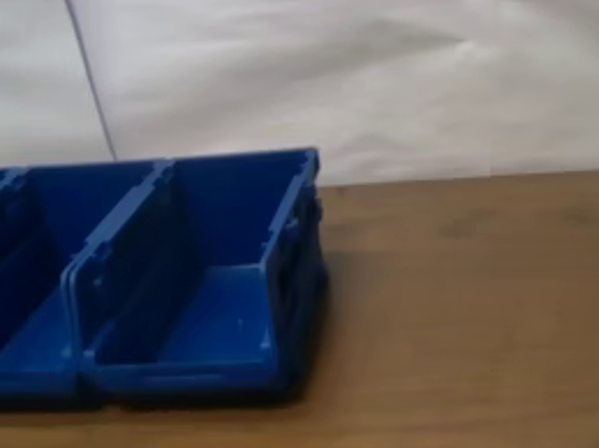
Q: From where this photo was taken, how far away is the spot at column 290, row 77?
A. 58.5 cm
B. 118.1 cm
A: A. 58.5 cm
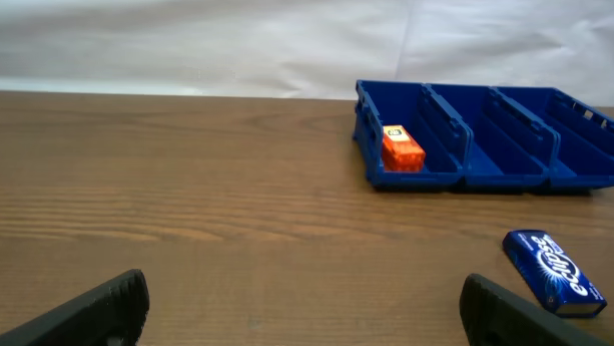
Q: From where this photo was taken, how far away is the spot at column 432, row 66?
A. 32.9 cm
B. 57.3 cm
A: B. 57.3 cm
